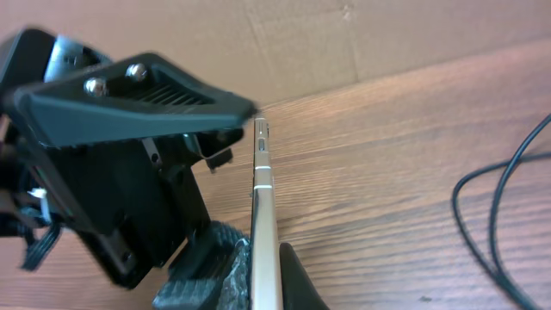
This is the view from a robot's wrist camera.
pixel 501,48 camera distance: 0.408 m
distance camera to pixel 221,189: 0.407 m
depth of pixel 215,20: 0.457 m
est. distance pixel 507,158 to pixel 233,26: 0.411 m
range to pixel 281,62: 0.485 m
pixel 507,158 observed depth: 0.277 m
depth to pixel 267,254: 0.077 m
